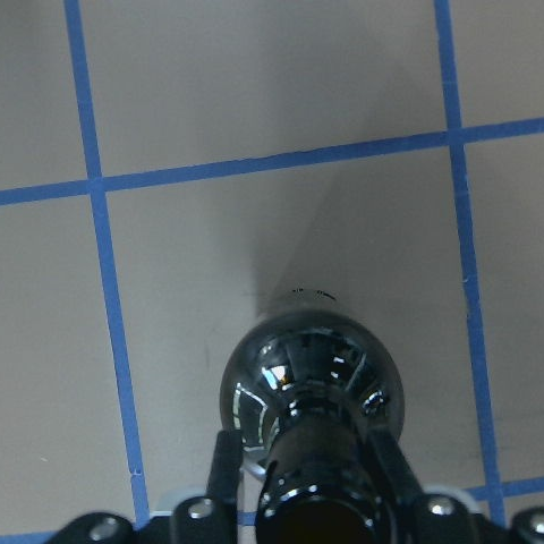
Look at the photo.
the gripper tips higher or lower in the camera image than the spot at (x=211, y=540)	higher
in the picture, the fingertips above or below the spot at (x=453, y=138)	below
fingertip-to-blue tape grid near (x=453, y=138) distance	0.26 meters
